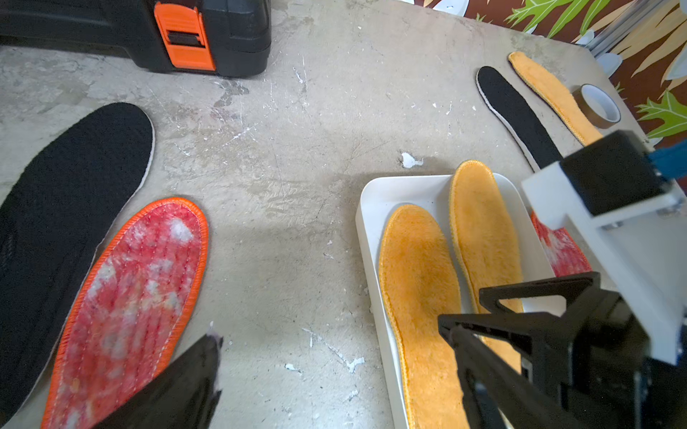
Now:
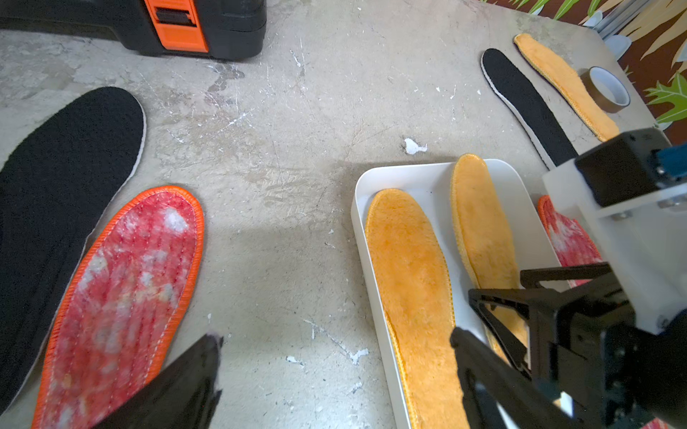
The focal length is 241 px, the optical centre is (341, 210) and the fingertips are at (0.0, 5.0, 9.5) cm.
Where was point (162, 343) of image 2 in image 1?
[166, 350]
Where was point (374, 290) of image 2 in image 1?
[378, 299]
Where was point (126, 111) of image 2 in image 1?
[136, 125]
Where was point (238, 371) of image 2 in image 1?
[238, 377]
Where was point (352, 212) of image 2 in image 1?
[358, 222]
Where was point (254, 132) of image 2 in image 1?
[257, 146]
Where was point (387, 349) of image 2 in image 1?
[389, 356]
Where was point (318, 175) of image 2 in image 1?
[318, 188]
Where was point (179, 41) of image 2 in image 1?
[188, 60]
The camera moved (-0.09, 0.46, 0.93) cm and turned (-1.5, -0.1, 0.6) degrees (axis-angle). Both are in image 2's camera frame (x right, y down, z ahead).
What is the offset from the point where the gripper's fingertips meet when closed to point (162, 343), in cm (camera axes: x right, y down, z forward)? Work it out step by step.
Same point in image 1: (166, 350)
Lens distortion: small
Corrected for the turn = (166, 350) rotated by (1.5, 0.1, -0.6) degrees = (171, 343)
Disparity in x = 171 - 162 = 9 px, too small to triangulate
Estimated depth ~ 16.1 cm
Right of the camera ~ -12.0 cm
Down from the camera ~ 8.4 cm
Offset = (right, down, depth) - fingertips = (-12.0, 8.4, 16.1) - (0.0, 5.0, 9.5) = (-12.0, 3.4, 6.6) cm
Would the fingertips close on that exact spot? no
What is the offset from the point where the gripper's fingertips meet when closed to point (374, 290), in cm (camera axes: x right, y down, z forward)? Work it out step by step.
Same point in image 1: (378, 299)
Lens distortion: small
Corrected for the turn = (378, 299) rotated by (1.5, 0.1, -0.6) degrees = (379, 292)
Disparity in x = 379 - 374 = 5 px, too small to triangulate
Estimated depth ~ 18.8 cm
Right of the camera ~ 2.6 cm
Down from the camera ~ 5.8 cm
Offset = (right, down, depth) - fingertips = (2.6, 5.8, 18.8) - (0.0, 5.0, 9.5) = (2.6, 0.8, 9.3) cm
Would the fingertips close on that exact spot? no
